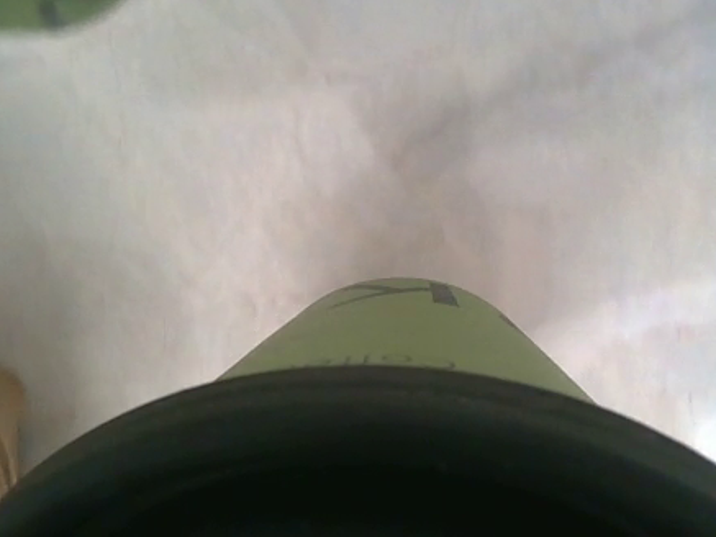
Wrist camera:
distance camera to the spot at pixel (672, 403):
7.0 in
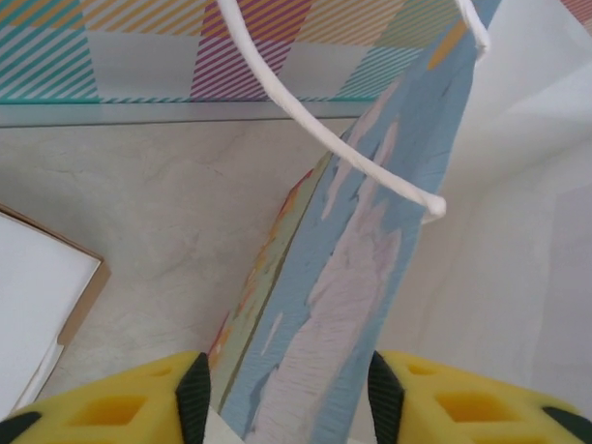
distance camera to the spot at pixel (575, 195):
8.0 in
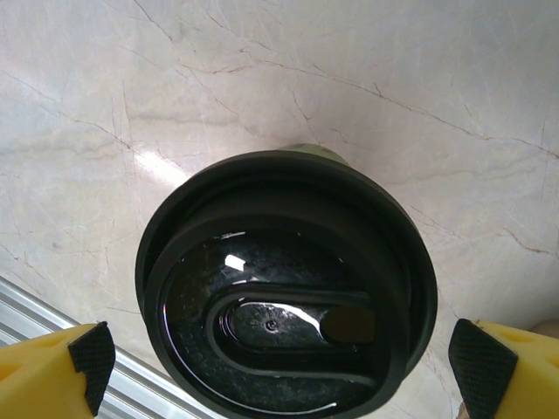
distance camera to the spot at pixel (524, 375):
2.6 in
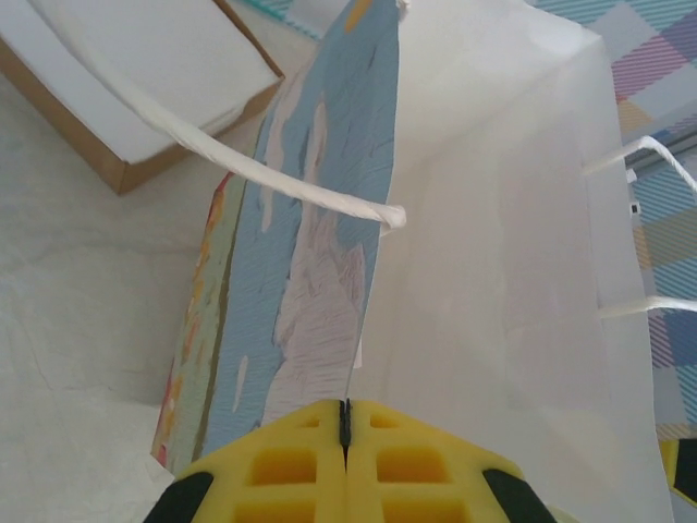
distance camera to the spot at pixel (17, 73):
13.6 in
